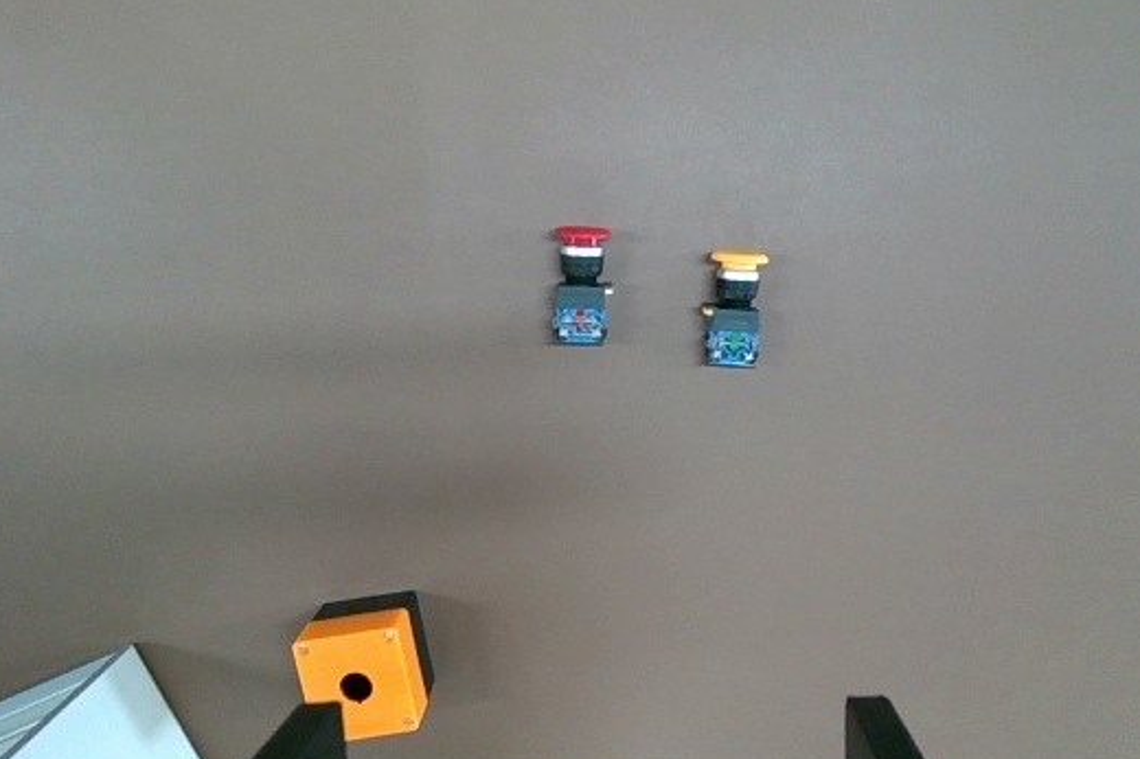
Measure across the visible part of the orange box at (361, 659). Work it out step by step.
Physical span ≈ 9.6 cm
Edge pixels: (350, 602), (377, 735)
Span in the image = √((377 − 350)² + (735 − 602)²) = 136 px
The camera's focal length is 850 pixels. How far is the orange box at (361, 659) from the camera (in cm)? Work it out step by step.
Depth = focal length × physical span / span in the image = 850 × 9.6 / 136 = 60.0 cm
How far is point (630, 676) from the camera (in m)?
0.649
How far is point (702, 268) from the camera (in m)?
0.591
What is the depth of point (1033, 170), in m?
0.590
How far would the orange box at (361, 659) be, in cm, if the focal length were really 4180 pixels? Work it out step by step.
Depth = focal length × physical span / span in the image = 4180 × 9.6 / 136 = 295.1 cm
